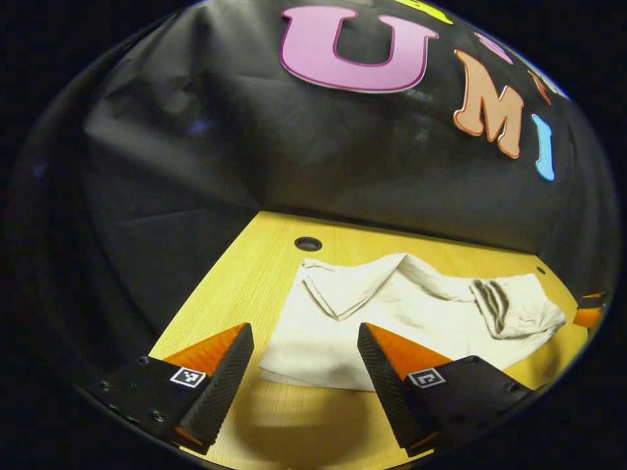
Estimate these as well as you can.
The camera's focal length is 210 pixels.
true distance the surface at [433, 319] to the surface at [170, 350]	308mm
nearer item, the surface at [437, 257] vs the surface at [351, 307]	the surface at [351, 307]
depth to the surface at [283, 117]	333mm
